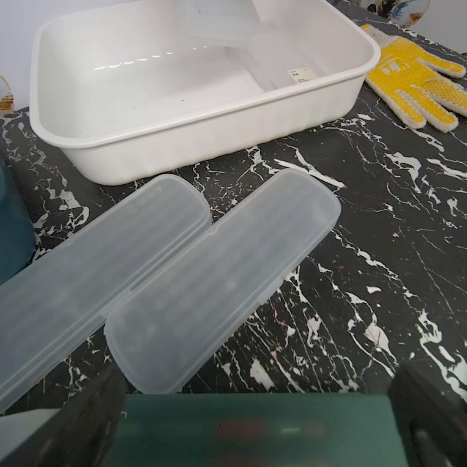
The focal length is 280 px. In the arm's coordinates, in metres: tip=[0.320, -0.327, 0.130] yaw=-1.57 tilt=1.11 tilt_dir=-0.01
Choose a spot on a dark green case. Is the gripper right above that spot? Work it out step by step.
Dark green case: pixel (258, 438)
Where the gripper would land: (257, 410)
Gap right in the picture ≈ 0.001 m
Gap up in the picture ≈ -0.013 m
Picture right, in the arm's axes = (cos(yaw), sin(yaw)) = (cos(-1.57), sin(-1.57)) = (0.001, -1.000)
Picture up, in the arm's axes = (-sin(yaw), cos(yaw)) = (1.000, 0.001)
Move = gap right × picture right + gap up × picture up = 0.001 × (0.001, -1.000) + (-0.013) × (1.000, 0.001) = (-0.013, -0.001) m
Goal = tip + move = (0.320, -0.327) + (-0.013, -0.001) = (0.307, -0.328) m
Distance to move = √((-0.013)² + (-0.001)²) = 0.013 m
Lined up (within 0.02 m)? 0.013 < 0.02, so yes
